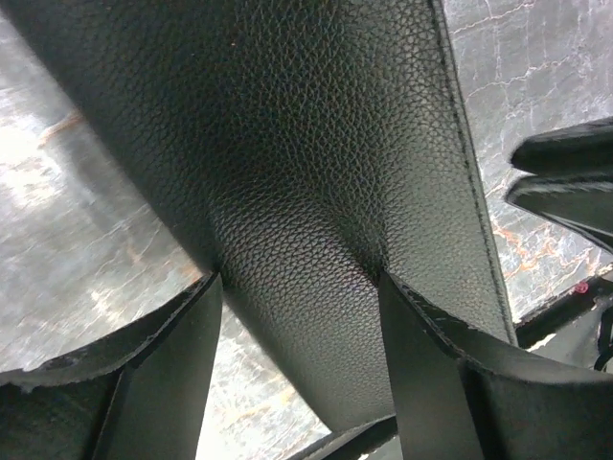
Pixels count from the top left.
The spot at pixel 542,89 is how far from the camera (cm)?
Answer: 21.6
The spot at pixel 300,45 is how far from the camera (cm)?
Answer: 11.7
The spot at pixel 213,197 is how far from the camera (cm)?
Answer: 13.5
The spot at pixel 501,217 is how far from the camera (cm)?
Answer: 23.7
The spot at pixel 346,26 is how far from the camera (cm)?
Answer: 11.7
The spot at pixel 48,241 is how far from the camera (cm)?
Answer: 14.4
